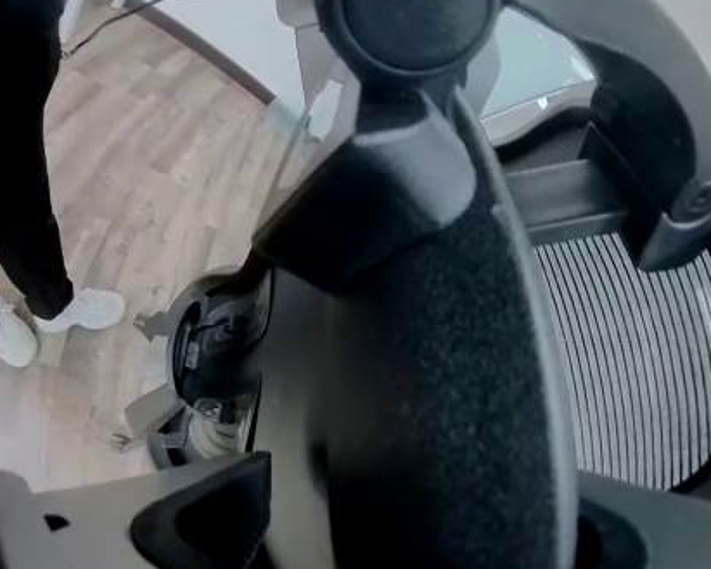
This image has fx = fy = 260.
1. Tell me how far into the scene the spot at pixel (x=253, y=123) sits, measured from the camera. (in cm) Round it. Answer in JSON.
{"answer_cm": 147}
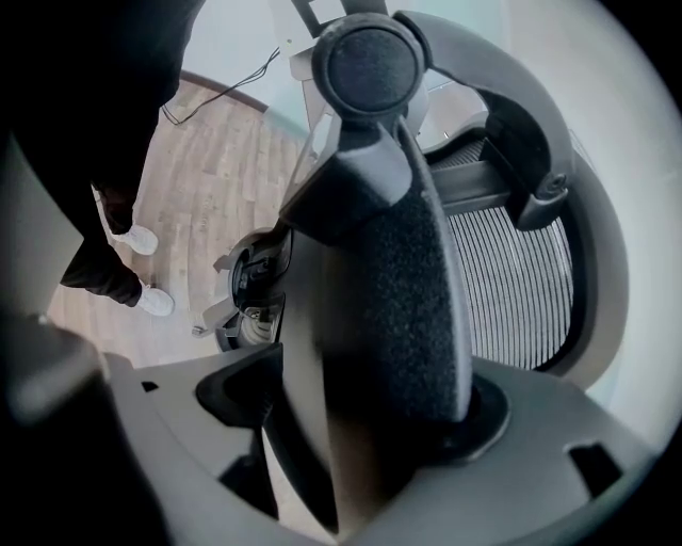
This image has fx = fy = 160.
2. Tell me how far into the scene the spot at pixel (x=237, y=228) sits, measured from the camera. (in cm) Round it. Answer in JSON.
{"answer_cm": 88}
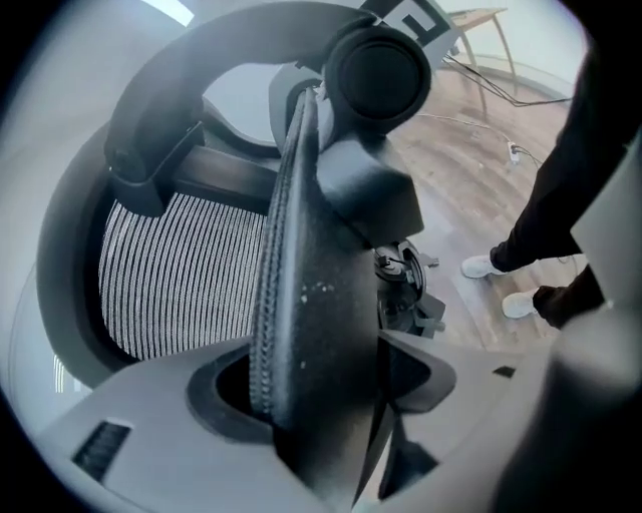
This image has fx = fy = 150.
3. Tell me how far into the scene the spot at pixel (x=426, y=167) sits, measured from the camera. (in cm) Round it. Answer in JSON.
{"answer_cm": 91}
